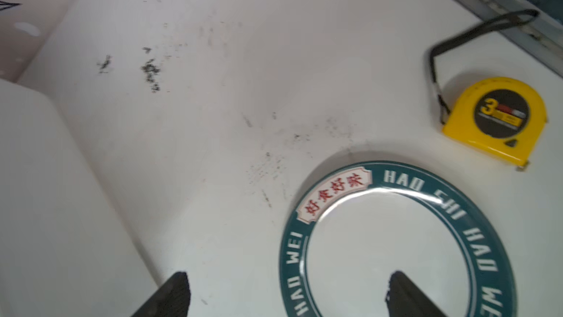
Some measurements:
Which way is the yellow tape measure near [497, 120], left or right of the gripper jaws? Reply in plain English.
For the yellow tape measure near [497, 120], it's right.
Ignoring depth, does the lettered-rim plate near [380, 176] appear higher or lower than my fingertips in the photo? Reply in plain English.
The lettered-rim plate near [380, 176] is higher in the photo.
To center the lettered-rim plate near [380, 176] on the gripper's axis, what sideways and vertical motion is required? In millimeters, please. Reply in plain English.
Shift 84 mm right and 36 mm down.
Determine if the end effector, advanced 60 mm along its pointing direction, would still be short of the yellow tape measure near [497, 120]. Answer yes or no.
yes
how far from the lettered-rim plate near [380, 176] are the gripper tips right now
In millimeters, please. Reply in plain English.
The gap is 151 mm.
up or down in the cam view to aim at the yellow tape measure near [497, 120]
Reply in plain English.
Up from the camera's view.
